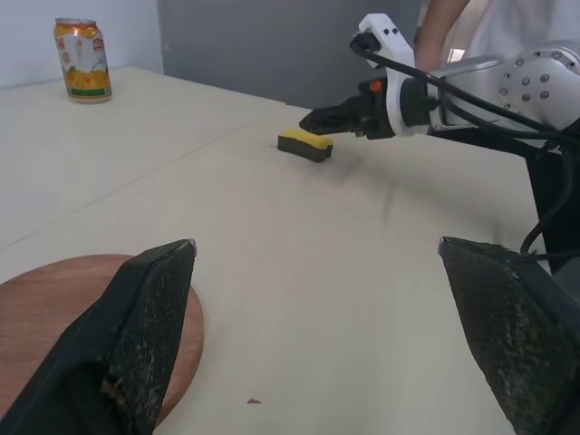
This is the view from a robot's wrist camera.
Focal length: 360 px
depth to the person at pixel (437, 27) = 69.9 centimetres
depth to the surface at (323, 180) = 39.4 centimetres
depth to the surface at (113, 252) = 26.6 centimetres
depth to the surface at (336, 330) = 22.7 centimetres
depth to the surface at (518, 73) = 26.7 centimetres
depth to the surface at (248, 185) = 37.4 centimetres
